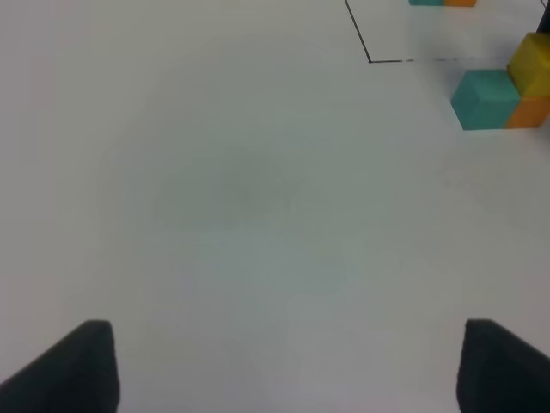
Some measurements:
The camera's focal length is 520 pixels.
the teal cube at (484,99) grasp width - 62 mm
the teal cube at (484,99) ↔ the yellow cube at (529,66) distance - 46 mm
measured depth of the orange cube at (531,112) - 489 mm
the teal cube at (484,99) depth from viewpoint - 468 mm
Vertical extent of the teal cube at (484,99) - 38 mm
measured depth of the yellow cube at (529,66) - 460 mm
